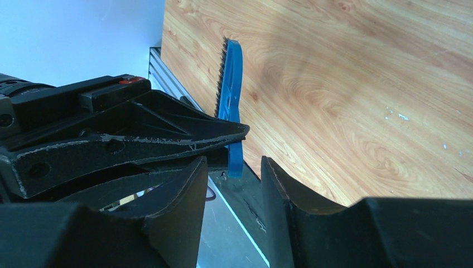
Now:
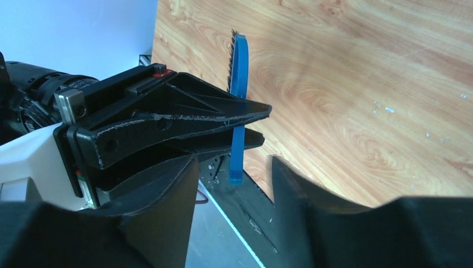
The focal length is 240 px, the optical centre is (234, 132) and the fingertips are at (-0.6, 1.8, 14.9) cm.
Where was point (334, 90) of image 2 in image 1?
[344, 92]
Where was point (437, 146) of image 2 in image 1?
[455, 159]
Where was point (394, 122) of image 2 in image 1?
[407, 130]
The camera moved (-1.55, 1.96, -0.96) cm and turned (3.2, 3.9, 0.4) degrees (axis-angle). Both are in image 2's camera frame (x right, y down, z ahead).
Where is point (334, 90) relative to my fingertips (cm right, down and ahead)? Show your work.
Match in image 1: (344, 92)
Lens distortion: small
Corrected for the turn = (344, 92) rotated by (-3.2, -3.9, -0.4) degrees = (324, 106)
Disparity in y = 106 - 90 = 16 px
Pixels from centre = 106 - 132 = -26 px
Depth = (focal length * move down - pixels from centre * move ahead) / disparity = (240 * 1.96 - (-26) * (-0.96)) / 16 = (470.4 - 24.96) / 16 = 445.44 / 16 = 27.8 cm
Right of the camera ~ 11.8 cm
Down from the camera ~ -5.0 cm
From the fingertips = (right, down, depth) - fingertips = (11.8, -5.0, 27.8) - (-0.6, 1.8, 14.9) = (12.4, -6.8, 12.9) cm
Between the fingers? no
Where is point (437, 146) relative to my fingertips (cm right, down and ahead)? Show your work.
Match in image 1: (455, 159)
Lens distortion: small
Corrected for the turn = (455, 159) rotated by (-3.2, -3.9, -0.4) degrees = (428, 169)
Disparity in y = 169 - 146 = 23 px
Pixels from centre = 169 - 132 = 37 px
Depth = (focal length * move down - pixels from centre * move ahead) / disparity = (240 * 1.96 - 37 * (-0.96)) / 23 = (470.4 - (-35.52)) / 23 = 505.92 / 23 = 22.0 cm
Right of the camera ~ 18.9 cm
Down from the camera ~ 1.2 cm
From the fingertips = (right, down, depth) - fingertips = (18.9, 1.2, 22.0) - (-0.6, 1.8, 14.9) = (19.5, -0.6, 7.1) cm
Between the fingers? no
